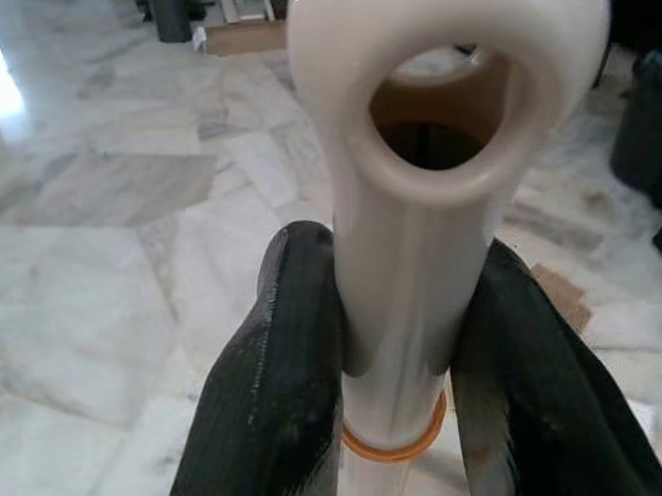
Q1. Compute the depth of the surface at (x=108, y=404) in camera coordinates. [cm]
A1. Around 90.3 cm.

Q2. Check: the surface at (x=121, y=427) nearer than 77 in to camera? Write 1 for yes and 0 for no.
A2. 1

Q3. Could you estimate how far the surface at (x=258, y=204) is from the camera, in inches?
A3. Estimated at 49.3 in.

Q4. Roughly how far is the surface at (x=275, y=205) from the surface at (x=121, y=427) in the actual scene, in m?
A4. It comes to 0.578 m.

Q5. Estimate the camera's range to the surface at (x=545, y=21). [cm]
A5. It's roughly 5.3 cm from the lens.

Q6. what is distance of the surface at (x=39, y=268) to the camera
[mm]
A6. Depth: 1123 mm.

